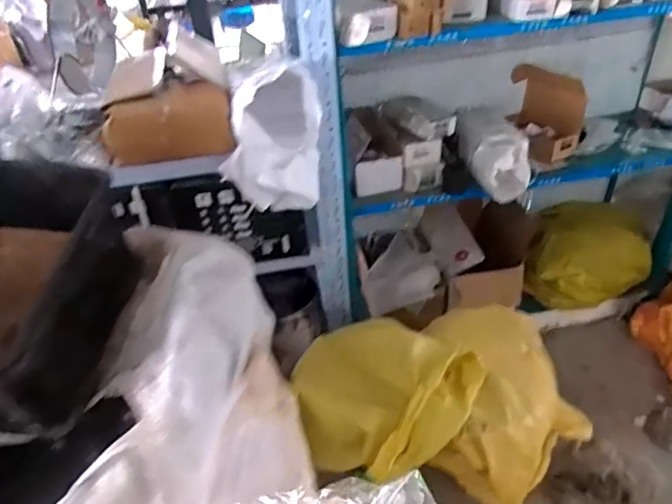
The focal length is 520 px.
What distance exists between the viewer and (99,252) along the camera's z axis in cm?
96.6

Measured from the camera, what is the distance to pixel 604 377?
1829mm

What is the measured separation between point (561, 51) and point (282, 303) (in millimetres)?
1211

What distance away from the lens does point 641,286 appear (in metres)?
1.968

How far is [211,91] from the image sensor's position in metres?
1.330

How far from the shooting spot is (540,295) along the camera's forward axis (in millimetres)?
1795

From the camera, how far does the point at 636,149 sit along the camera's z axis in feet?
5.470

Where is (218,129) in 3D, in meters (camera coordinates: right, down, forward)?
(-0.300, -0.311, 1.315)

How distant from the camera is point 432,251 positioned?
1936 mm

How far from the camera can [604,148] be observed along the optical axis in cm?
169.9

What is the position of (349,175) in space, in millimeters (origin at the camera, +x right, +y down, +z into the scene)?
(38, -223, 1513)

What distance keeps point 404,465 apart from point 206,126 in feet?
3.202

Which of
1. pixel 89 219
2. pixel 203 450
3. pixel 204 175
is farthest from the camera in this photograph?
pixel 204 175

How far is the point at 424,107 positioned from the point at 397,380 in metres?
0.917

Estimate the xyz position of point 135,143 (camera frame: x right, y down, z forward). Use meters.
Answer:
(-0.493, -0.267, 1.268)

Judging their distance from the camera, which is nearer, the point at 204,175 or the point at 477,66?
the point at 204,175

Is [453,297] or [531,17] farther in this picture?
[453,297]

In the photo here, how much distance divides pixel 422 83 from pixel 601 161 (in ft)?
2.141

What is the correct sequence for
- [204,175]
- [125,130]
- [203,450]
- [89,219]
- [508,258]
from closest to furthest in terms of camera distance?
[203,450], [89,219], [125,130], [204,175], [508,258]

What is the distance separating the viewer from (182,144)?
4.204 ft

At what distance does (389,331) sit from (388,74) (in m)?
0.799

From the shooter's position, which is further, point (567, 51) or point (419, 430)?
point (567, 51)

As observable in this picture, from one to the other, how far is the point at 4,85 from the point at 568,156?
5.289 feet
